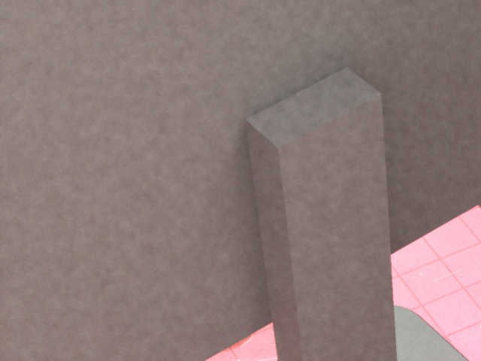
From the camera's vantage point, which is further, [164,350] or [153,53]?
[164,350]

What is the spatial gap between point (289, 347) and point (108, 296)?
4.36 inches

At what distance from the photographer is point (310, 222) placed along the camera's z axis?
2.351 ft

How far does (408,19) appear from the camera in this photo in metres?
0.72

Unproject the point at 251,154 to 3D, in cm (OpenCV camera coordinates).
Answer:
(0.5, -1.1, 70.7)

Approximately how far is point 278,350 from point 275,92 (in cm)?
15.3

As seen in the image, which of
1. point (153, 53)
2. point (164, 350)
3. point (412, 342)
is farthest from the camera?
point (412, 342)

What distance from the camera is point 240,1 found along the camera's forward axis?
0.66m

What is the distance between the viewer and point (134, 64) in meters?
0.64

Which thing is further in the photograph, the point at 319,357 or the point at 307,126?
the point at 319,357

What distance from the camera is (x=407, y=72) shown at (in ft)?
2.44

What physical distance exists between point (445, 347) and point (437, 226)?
0.15 metres

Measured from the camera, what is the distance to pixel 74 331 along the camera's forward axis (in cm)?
70.6

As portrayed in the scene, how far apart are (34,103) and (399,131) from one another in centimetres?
20.7

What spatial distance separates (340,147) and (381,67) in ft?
0.17

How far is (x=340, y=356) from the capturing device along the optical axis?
30.87 inches

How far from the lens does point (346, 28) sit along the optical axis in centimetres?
70.4

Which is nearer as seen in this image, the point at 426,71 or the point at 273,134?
the point at 273,134

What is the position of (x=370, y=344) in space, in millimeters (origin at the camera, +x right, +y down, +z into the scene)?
(64, 81, 793)

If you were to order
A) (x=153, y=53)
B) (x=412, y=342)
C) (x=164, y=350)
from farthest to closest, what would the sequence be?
(x=412, y=342) → (x=164, y=350) → (x=153, y=53)

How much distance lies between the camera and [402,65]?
29.04 inches

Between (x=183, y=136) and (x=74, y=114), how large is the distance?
0.195ft

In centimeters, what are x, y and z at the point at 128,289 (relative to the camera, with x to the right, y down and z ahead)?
(-5.0, 4.9, 71.2)
